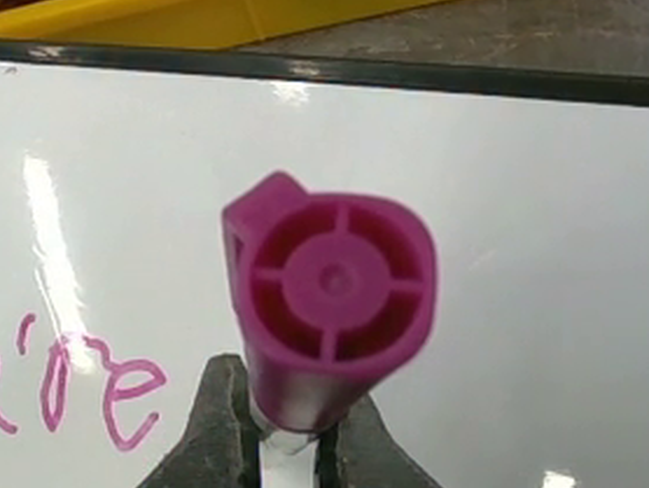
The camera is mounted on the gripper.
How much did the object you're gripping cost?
I can't tell its price from what I can see.

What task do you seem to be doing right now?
I seem to be writing on a whiteboard with a marker held in my gripper.

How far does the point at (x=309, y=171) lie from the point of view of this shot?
20.3cm

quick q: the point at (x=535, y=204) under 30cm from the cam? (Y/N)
Y

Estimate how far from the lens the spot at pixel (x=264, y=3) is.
43.9cm

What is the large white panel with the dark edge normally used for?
It is a whiteboard, normally used for writing or drawing things that can be wiped off later.

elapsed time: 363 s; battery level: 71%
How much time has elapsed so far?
363 seconds have elapsed so far.

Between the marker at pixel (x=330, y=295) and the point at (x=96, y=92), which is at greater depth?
the point at (x=96, y=92)

